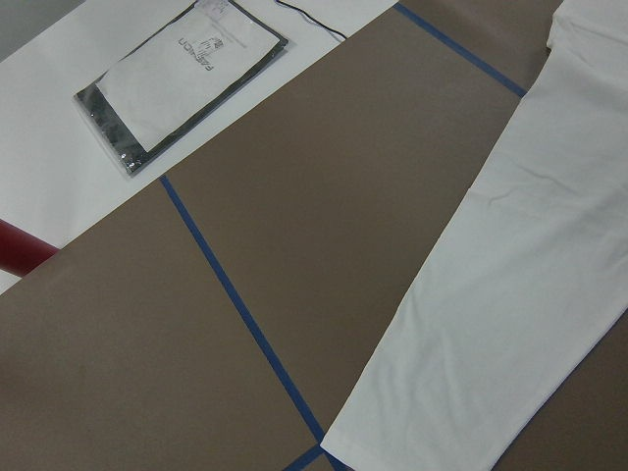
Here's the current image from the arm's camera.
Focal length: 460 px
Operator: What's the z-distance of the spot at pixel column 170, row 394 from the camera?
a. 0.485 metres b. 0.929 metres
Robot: a
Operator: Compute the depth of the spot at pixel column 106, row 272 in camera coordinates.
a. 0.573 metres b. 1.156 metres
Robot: a
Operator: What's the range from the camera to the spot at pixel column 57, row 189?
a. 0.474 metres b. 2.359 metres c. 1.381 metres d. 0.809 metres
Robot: d
